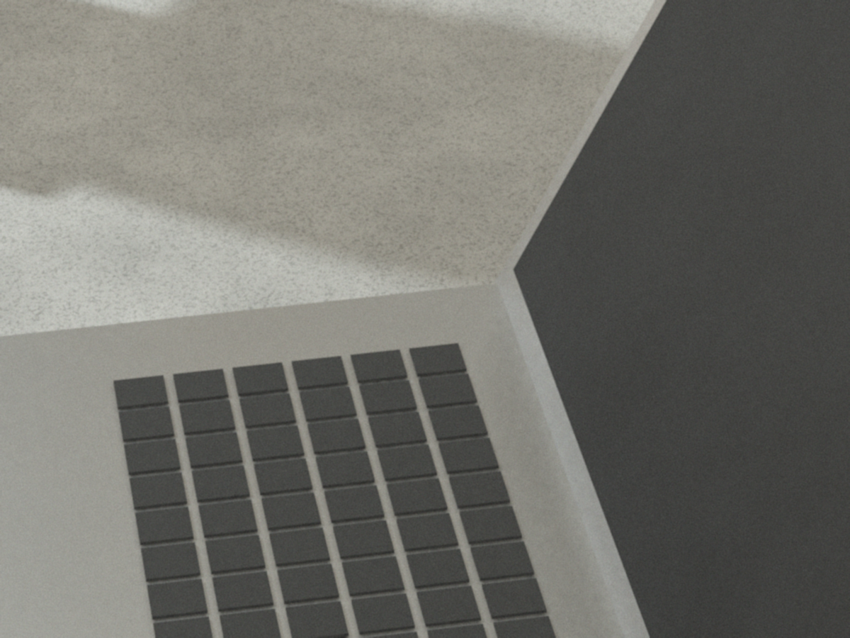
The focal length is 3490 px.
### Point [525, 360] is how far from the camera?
111.1 cm

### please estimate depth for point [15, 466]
106.6 cm

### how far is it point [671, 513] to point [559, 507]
6.6 cm

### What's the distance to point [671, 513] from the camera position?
98.0 cm

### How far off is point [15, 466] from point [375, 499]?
11.3 cm

